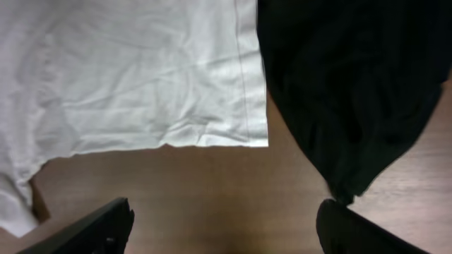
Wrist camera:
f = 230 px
For someone behind the camera facing the same way, is the black garment near 357,53 on their right-hand side?
yes

Going by the picture, should the black garment near 357,53 be shifted right or left to make it less off-centre?
left

Of right or left, which half of the picture lacks the part of the white cloth near 131,74?
right

